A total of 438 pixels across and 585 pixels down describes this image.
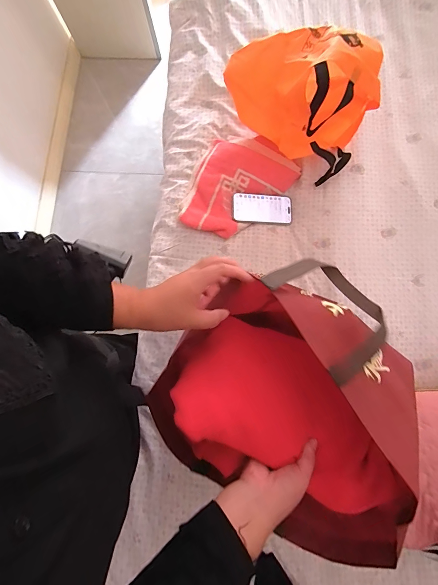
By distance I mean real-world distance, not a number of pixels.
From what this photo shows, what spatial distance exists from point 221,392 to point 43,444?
0.826 ft

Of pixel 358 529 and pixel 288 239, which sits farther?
pixel 288 239

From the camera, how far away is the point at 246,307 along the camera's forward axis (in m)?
0.489

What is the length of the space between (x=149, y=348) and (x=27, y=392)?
1.700 feet

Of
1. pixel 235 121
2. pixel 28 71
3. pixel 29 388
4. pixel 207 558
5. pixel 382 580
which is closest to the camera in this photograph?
pixel 29 388

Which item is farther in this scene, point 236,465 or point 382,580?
point 382,580

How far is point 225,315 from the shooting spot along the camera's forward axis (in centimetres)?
41.0

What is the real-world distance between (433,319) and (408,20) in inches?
33.29

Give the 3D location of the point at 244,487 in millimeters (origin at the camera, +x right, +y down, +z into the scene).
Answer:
(32, 234, 384)

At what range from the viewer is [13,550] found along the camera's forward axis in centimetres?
18.9

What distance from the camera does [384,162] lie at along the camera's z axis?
76.1 cm

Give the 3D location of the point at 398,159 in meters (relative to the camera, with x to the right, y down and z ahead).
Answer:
(0.479, -0.355, 0.760)

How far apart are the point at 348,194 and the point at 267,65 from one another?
14.14 inches

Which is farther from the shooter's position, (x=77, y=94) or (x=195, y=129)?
(x=77, y=94)

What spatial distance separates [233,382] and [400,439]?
0.764ft

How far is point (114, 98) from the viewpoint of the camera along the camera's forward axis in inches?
58.69

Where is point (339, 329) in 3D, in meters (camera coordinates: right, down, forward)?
(0.160, 0.048, 0.396)

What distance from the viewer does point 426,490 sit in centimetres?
56.3

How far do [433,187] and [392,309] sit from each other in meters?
0.341

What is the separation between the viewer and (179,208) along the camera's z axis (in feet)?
2.530

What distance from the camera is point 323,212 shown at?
75.4 cm

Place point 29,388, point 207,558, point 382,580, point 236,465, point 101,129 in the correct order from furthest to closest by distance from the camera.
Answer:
point 101,129
point 382,580
point 236,465
point 207,558
point 29,388

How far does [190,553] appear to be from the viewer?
13.67 inches
